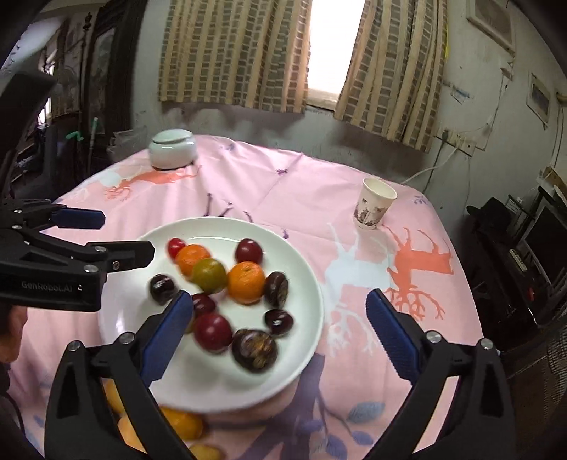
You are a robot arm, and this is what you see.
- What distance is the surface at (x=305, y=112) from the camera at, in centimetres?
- It's roughly 97.3 cm from the lens.
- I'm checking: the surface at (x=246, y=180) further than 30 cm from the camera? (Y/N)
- Y
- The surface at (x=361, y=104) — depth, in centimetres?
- Approximately 78.8 cm.
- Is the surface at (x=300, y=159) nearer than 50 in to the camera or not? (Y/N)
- Y
